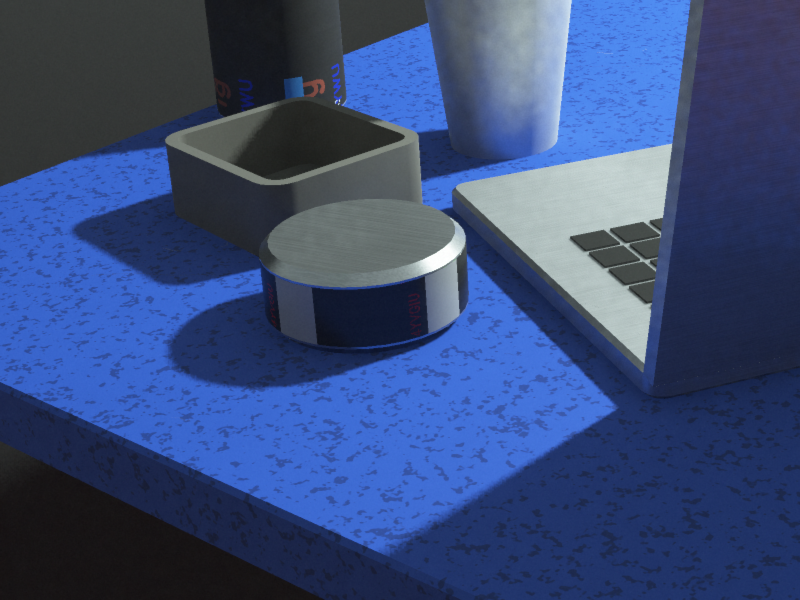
Prompt: Out of the tray at (285,154) and the can at (364,275), which one is the farther away? Tell me briefly.
Response: I'd go with the tray.

Prompt: Out of the surface at (632,159) and the surface at (210,97), which one is the farther away? Tell me briefly.
Response: I'd go with the surface at (210,97).

Prompt: Out of the surface at (479,494) and the surface at (392,307), which one is the farther away? Tell me briefly.
Response: I'd go with the surface at (392,307).

Prompt: From the surface at (632,159), how far is the can at (364,275)? Roughly is fine. Tell me briefly.
Response: Close to 209 millimetres.

Prompt: How far does the camera sit from the surface at (599,294)? Roughly is fine. Tell me briefly.
Response: About 635 millimetres.

Prompt: Find the depth of the surface at (650,202). Roughly is fine. Tell me briefly.
Response: 719 millimetres from the camera.

Prompt: What is the direct line distance between the surface at (392,307) and the tray at (285,154)? Roughly is fine. Tell me briefly.
Response: I'd say 216 millimetres.

Prompt: How far does the surface at (123,275) lie from the point of view of this shot? Roughly is fine. Tell me briefly.
Response: Estimated at 714 millimetres.

